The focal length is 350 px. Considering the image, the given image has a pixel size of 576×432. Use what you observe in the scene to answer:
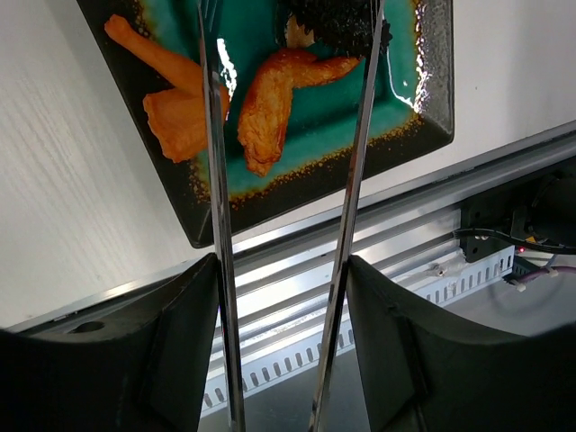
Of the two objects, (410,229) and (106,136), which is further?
(410,229)

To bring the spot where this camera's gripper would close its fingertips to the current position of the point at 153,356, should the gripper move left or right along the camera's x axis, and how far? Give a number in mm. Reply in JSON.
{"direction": "left", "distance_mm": 26}

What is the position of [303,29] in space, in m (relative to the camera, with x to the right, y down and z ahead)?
(0.008, -0.106, 0.194)

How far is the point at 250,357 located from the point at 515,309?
33.1 centimetres

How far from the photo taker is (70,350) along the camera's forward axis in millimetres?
45

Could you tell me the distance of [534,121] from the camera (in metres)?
0.314

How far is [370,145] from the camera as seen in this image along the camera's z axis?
0.244 m

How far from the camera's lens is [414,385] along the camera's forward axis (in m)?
0.073

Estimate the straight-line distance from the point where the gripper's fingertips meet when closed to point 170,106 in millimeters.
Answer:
99

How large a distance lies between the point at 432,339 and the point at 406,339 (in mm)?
13

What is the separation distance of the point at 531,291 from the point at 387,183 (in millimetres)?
276

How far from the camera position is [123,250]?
230 mm

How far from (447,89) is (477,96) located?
0.183 ft

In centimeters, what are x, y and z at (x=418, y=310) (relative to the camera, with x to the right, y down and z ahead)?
(3.3, 2.3, 8.9)

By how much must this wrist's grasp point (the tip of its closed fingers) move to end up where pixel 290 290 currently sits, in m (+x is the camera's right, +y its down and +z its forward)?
(0.003, 0.039, 0.141)

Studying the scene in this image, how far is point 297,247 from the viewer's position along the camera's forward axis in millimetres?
282

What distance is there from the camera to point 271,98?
0.194m

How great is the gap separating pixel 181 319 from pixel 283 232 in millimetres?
185

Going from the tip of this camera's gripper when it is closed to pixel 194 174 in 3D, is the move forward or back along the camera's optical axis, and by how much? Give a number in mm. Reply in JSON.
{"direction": "forward", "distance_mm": 59}

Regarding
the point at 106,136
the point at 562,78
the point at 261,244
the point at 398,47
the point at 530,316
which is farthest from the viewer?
the point at 530,316

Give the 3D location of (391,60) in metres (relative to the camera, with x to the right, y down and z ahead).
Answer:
(0.068, -0.105, 0.232)

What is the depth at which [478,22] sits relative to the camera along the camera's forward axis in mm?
256

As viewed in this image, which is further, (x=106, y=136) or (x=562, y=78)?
(x=562, y=78)

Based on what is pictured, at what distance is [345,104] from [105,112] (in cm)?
14.7

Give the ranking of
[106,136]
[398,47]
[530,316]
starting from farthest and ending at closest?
1. [530,316]
2. [398,47]
3. [106,136]

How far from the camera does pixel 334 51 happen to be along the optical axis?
0.701 feet
